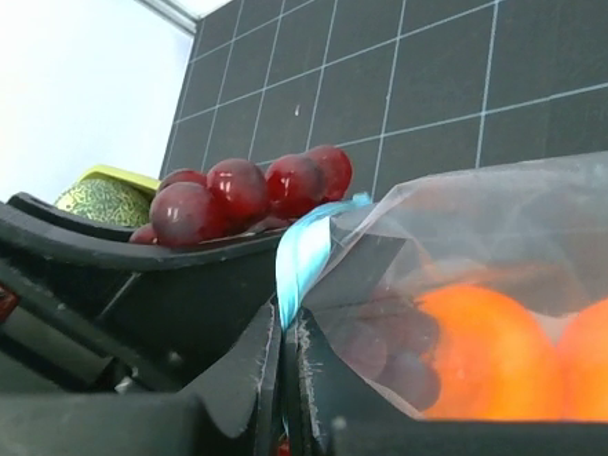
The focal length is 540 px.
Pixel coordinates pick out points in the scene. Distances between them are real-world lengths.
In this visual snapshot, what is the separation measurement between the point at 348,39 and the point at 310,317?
536mm

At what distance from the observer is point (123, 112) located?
85.2 cm

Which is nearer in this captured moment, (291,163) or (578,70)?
(291,163)

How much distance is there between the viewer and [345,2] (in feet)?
2.087

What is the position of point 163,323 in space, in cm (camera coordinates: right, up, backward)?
(-3.8, -2.5, -14.2)

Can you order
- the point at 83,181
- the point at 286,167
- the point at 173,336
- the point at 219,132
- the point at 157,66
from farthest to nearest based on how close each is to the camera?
the point at 157,66 > the point at 219,132 > the point at 83,181 > the point at 286,167 > the point at 173,336

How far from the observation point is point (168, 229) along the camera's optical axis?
0.492ft

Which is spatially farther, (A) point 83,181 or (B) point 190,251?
(A) point 83,181

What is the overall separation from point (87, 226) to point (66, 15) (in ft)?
2.496

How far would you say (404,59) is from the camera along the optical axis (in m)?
0.538

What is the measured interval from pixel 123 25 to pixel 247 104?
0.980ft

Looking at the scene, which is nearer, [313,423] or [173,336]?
[313,423]

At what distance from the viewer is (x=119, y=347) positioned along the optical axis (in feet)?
0.431

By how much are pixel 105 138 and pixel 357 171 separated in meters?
0.470

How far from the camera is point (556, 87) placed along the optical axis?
0.414 m

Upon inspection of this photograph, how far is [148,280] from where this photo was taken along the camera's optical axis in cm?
14.0

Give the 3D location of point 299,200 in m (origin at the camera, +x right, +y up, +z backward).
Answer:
(-0.001, 0.008, -0.171)

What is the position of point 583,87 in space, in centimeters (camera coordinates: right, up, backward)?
(20.3, 10.2, -39.9)

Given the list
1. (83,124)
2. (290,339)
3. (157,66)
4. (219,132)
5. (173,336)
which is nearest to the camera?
(290,339)

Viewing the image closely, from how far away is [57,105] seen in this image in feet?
2.567

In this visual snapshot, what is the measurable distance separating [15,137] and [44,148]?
4.0 centimetres

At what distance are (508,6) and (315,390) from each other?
0.473 m

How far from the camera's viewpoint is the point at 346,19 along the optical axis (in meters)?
0.625
